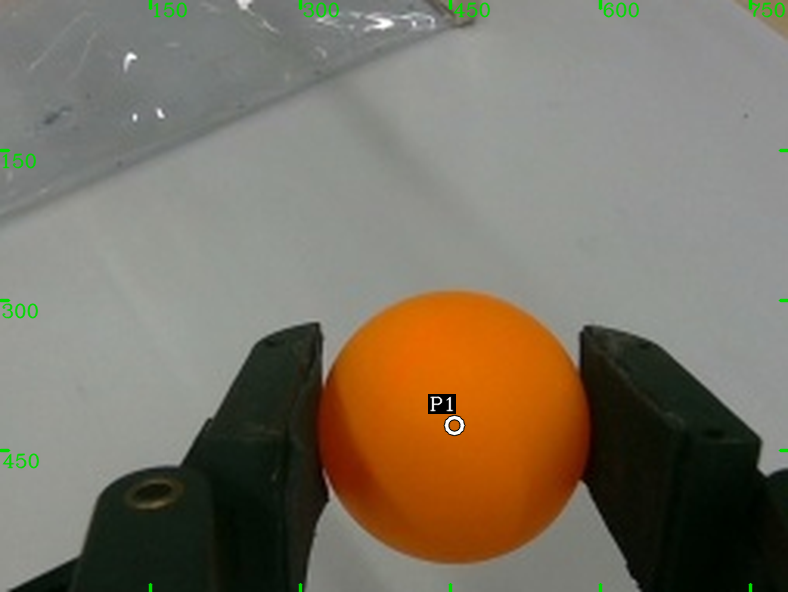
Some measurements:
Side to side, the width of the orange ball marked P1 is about 3.4 cm.
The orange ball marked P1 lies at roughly 7.7 cm from the camera.
